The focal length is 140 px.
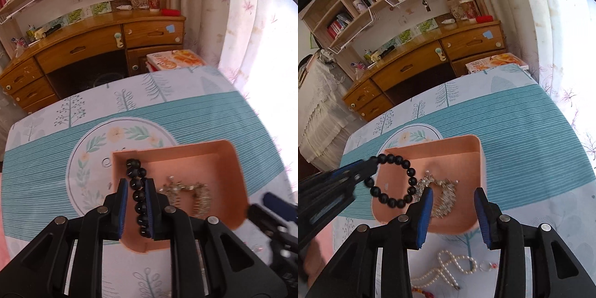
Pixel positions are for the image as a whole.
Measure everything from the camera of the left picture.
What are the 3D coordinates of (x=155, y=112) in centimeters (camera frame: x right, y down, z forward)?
(1.4, -7.9, 30.0)

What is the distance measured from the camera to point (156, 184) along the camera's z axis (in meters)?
0.232

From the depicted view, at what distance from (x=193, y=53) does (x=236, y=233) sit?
0.807 m

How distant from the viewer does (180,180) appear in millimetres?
234

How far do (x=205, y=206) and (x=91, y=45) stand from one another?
34.59 inches

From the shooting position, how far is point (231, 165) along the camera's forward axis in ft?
0.685

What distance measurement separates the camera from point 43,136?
284mm

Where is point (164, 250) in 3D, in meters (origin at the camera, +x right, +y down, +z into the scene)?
(0.030, 0.164, 0.185)

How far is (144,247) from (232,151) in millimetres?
201

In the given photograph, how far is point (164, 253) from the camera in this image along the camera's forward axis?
0.597ft

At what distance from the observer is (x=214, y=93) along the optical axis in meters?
0.327

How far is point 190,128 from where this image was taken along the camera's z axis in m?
0.281

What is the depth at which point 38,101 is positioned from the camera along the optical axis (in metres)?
0.781

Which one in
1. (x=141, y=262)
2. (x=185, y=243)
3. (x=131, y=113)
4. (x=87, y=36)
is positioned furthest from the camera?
(x=87, y=36)

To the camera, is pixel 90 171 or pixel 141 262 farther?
pixel 90 171

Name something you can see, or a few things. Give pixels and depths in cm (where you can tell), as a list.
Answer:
- wooden desk [95,46]: 60.1 cm
- silver leaf-shaped hair comb [200,197]: 20.4 cm
- pink tray [236,165]: 19.5 cm
- black bead bracelet [137,183]

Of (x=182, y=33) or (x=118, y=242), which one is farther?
(x=182, y=33)

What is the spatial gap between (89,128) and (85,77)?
717 millimetres
